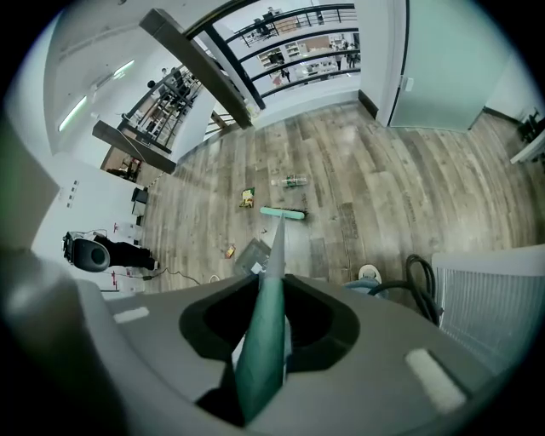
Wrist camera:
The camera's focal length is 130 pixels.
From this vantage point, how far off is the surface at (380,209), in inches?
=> Around 24.7in.
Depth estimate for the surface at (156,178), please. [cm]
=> Maybe 215.3cm.
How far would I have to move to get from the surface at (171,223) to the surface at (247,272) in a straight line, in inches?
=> Roughly 50.5in in a straight line.
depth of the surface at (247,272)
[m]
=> About 0.855m.
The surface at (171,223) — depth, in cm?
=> I'd say 141.1cm.
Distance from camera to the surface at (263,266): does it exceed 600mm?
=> yes
